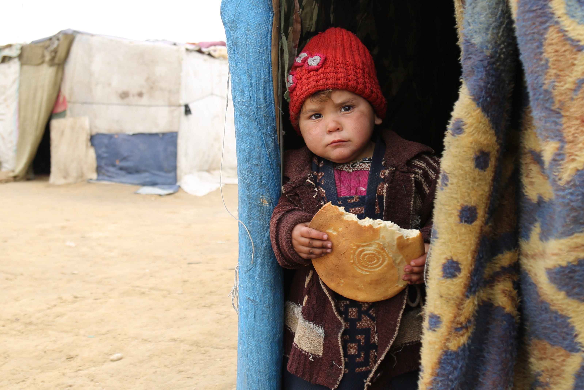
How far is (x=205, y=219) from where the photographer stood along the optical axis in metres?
7.48

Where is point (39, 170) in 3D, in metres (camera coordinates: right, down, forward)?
(-4.69, -0.47, 11.09)

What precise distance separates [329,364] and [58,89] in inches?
367

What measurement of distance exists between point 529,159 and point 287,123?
1.02m

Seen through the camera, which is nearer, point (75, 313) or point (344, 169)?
point (344, 169)

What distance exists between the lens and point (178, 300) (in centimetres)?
410

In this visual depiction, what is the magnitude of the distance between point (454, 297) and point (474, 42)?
40 centimetres

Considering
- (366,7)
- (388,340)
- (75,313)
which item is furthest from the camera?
(75,313)

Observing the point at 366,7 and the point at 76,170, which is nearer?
the point at 366,7

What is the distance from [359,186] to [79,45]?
8.79m

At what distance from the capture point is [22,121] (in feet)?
33.3

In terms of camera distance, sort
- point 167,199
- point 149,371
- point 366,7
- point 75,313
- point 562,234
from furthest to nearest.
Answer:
point 167,199 → point 75,313 → point 149,371 → point 366,7 → point 562,234

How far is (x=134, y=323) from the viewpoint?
365 centimetres

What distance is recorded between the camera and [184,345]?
3.28 m

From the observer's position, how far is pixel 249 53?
1510 millimetres

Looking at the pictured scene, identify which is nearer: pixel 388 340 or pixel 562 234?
pixel 562 234

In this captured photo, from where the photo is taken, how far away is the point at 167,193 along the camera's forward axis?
30.2 feet

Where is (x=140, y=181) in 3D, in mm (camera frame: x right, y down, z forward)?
(-2450, -228, 9660)

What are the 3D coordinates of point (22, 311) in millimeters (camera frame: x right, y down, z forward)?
(-1726, 740, 3886)

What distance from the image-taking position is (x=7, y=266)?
5008 mm

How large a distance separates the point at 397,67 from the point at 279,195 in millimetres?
981

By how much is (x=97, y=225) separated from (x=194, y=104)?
3709 millimetres

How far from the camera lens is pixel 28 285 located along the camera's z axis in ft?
14.8
